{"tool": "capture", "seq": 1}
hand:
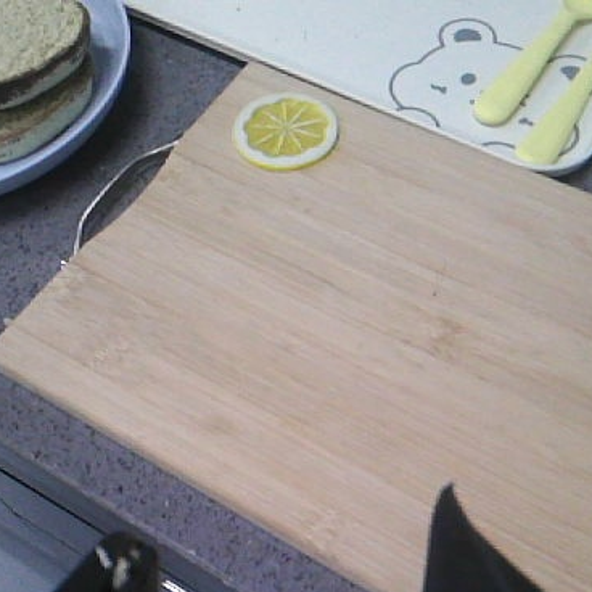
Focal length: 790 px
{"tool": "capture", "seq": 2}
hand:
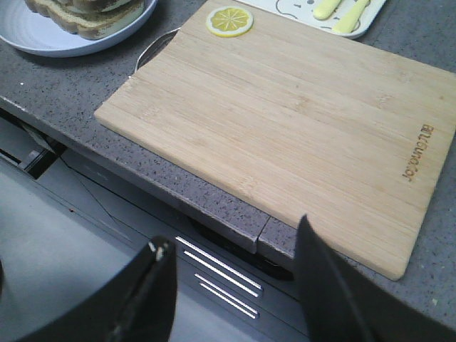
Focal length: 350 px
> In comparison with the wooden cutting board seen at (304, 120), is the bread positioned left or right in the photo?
Left.
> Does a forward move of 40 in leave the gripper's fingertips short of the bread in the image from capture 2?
No.
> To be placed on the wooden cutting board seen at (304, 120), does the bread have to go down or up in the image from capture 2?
Down.
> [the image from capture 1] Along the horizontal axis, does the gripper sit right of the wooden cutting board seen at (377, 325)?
No.
